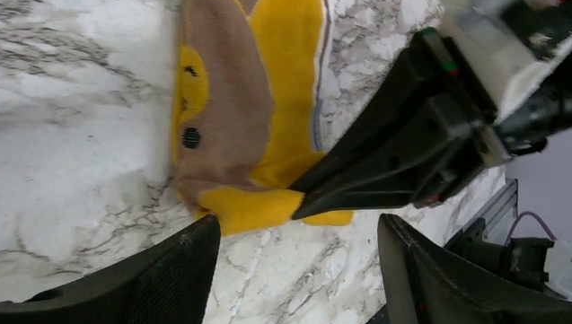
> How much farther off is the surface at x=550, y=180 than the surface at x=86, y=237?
Around 0.551 m.
